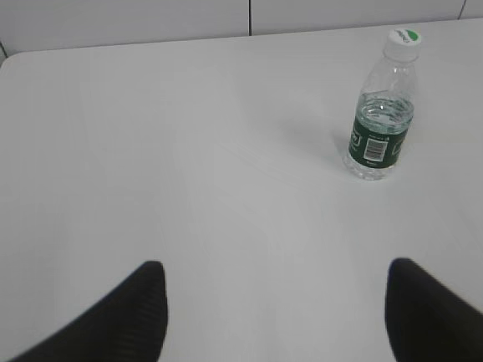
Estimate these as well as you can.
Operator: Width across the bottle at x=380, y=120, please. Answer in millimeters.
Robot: approximately 58 mm
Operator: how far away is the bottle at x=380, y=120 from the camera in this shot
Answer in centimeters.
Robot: approximately 41.9 cm
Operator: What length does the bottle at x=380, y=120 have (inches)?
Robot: approximately 6.6 in
